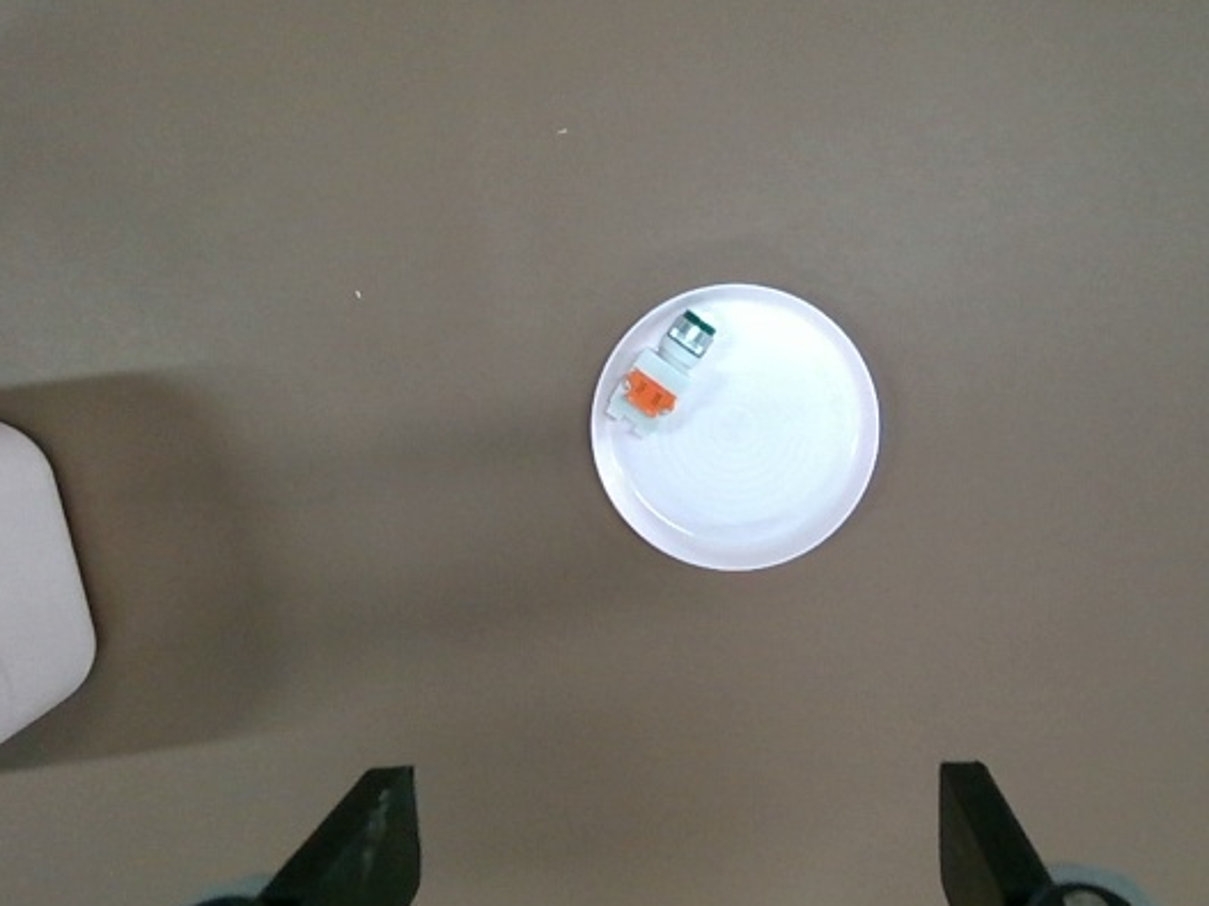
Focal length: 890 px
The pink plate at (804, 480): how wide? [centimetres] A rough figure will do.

19

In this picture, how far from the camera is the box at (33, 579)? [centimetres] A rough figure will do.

54

